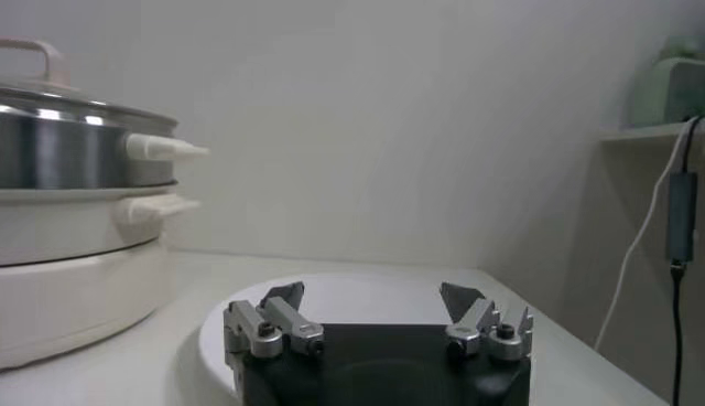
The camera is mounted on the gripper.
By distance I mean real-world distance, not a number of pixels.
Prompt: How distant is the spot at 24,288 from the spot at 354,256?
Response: 51.2cm.

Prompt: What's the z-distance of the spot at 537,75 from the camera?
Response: 70.9cm.

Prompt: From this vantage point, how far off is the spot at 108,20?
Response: 62.7cm.

